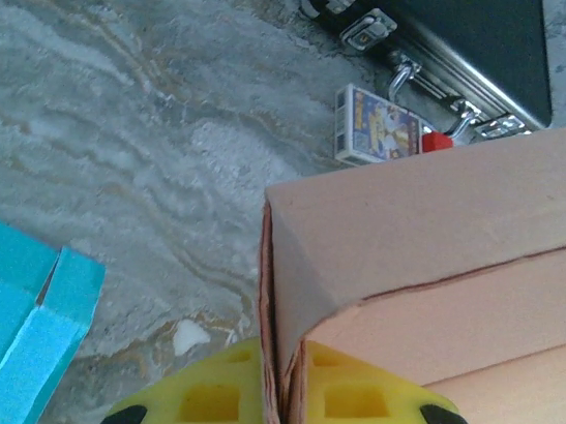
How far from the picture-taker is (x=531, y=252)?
64mm

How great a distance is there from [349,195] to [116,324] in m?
0.172

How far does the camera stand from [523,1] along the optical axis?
43.9cm

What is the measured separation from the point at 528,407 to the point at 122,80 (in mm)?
255

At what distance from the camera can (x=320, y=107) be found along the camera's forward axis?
321mm

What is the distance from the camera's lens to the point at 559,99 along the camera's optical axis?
0.635m

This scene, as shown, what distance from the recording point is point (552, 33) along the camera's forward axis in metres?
0.622

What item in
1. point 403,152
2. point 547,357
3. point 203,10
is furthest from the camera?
point 403,152

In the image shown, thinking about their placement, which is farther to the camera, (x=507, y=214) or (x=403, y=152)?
(x=403, y=152)

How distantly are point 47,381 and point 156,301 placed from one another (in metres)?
0.064

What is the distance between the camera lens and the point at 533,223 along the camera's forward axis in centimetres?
6.9

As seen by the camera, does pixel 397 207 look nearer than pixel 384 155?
Yes

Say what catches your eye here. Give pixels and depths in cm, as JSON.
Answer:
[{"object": "black case", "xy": [456, 25], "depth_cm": 34.5}]

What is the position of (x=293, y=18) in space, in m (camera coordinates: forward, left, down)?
(0.322, -0.008, -0.154)

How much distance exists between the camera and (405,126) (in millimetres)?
351

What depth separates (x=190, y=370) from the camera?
0.075 meters

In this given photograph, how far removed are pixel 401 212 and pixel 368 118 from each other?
26.6cm

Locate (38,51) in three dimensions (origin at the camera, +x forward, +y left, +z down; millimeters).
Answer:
(207, 127, -84)
